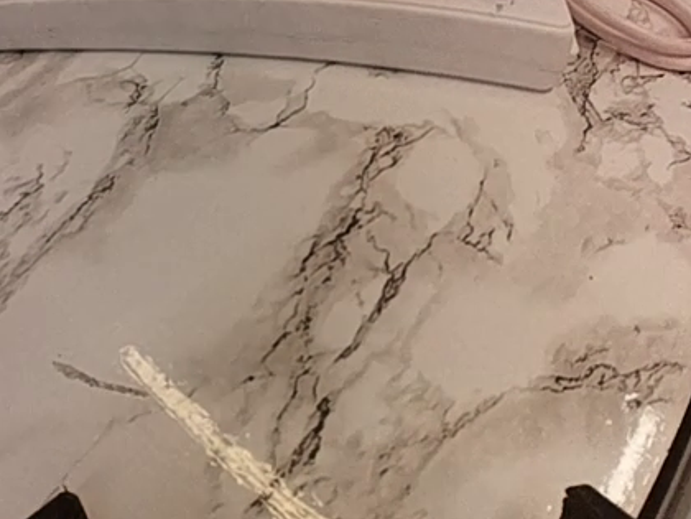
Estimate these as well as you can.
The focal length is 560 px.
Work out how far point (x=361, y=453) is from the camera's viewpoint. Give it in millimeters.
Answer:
about 118 mm
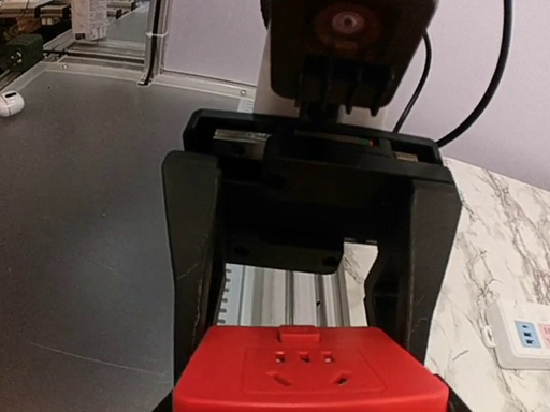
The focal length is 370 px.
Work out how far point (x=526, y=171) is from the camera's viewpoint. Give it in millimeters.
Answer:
about 753 mm
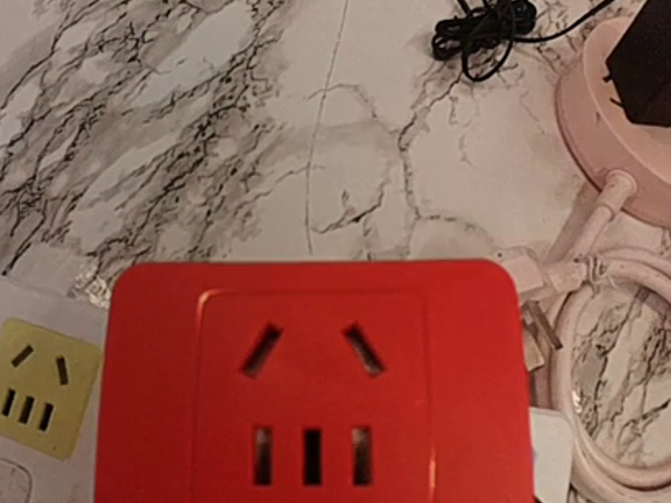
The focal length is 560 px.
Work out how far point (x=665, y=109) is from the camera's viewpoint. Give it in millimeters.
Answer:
about 191 mm
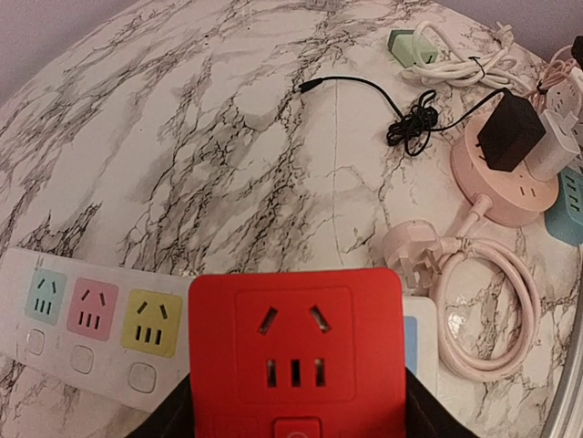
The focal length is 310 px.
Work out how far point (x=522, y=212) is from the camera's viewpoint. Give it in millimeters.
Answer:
about 191 mm
